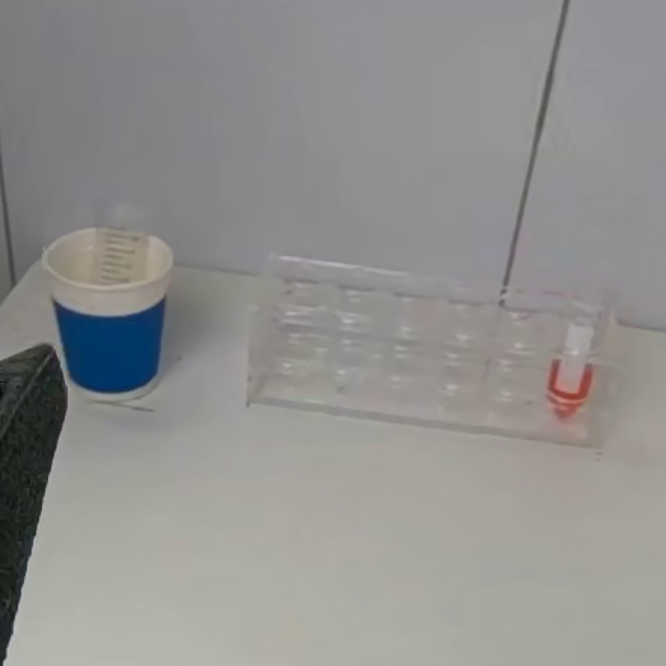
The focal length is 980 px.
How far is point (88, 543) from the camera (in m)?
0.534
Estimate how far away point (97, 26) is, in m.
0.682
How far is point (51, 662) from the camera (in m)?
0.465
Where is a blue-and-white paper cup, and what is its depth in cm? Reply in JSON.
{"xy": [112, 314], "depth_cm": 59.2}
